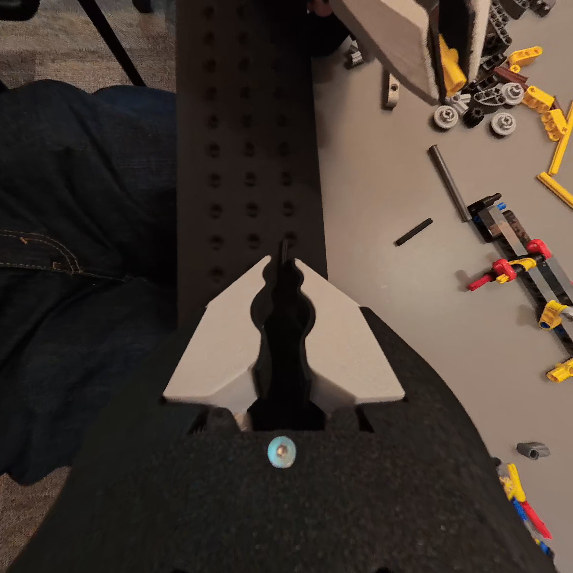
Input: From where this photo was taken, how far away is the grey axle near (448, 183)?
Options: 75.1 cm | 46.8 cm | 29.2 cm | 18.2 cm
Output: 18.2 cm
Input: From where this photo was taken, how far away is the thin black axle near (284, 248)?
Options: 31.0 cm | 3.8 cm | 7.7 cm | 15.4 cm
Output: 15.4 cm
Input: From where this photo was taken, how far away is the short black axle near (414, 232)?
Options: 17.5 cm | 26.4 cm
Output: 17.5 cm
Input: From where this photo was taken, how far away is the point at (231, 42)?
Options: 11.2 cm | 17.1 cm
Output: 17.1 cm
Input: From where this photo was taken, how far away is the black studded mat near (248, 155)?
Options: 8.3 cm | 61.3 cm | 16.2 cm | 31.5 cm
Output: 16.2 cm
Input: From where this photo was taken, how far away is the point at (26, 263)?
Options: 22.5 cm | 11.7 cm
Output: 22.5 cm
Input: Where along the depth axis is the point at (191, 61), counting from the camera?
Options: 6.5 cm | 10.5 cm | 16.9 cm
Output: 16.9 cm
